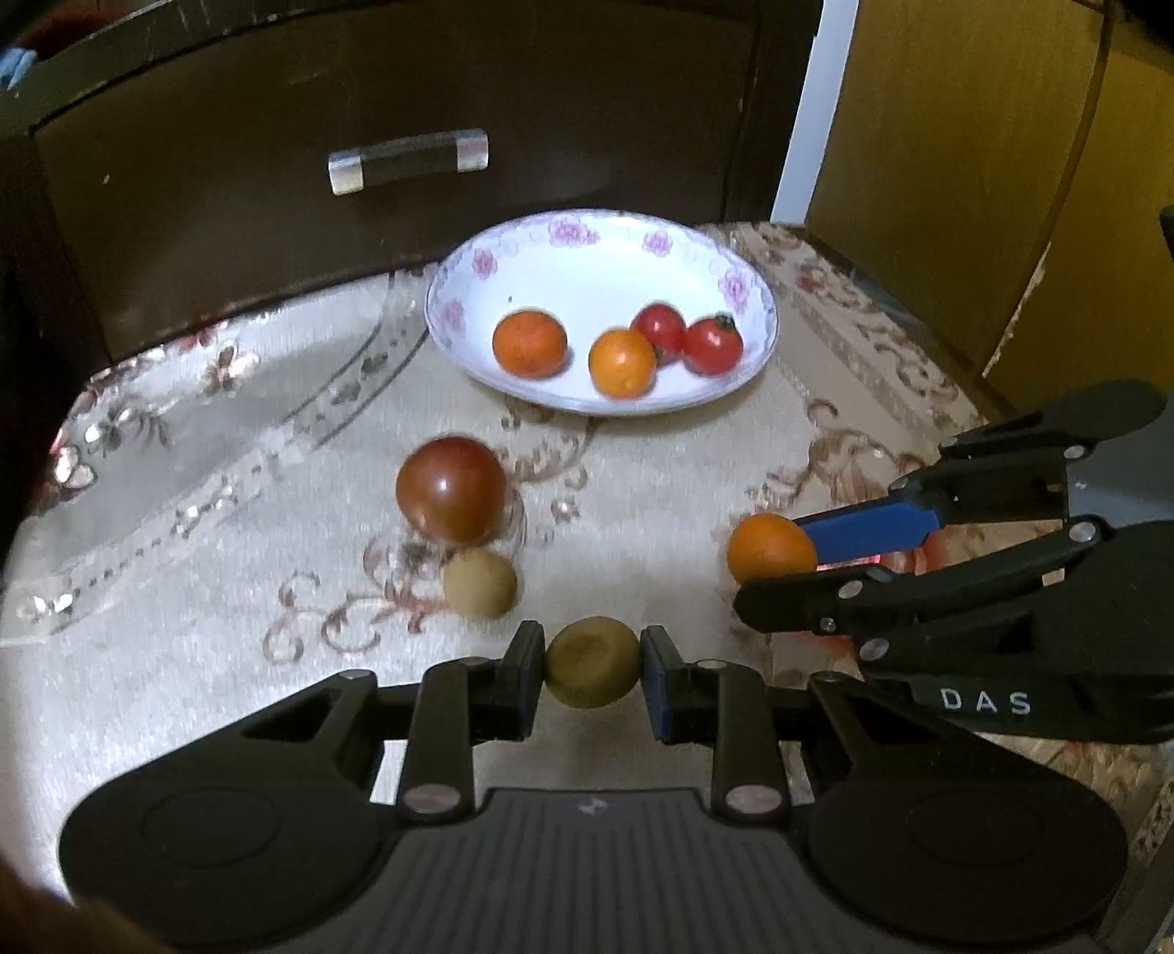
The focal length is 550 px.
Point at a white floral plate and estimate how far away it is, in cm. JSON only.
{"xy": [469, 309], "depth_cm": 27.8}
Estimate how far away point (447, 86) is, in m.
0.228
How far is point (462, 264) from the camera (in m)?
0.281
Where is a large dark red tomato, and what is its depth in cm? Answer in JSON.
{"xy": [450, 487], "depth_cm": 19.0}
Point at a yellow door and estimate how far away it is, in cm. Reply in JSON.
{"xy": [954, 183], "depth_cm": 54.7}
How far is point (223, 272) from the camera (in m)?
0.253
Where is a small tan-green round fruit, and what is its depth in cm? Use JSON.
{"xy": [591, 663], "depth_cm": 13.8}
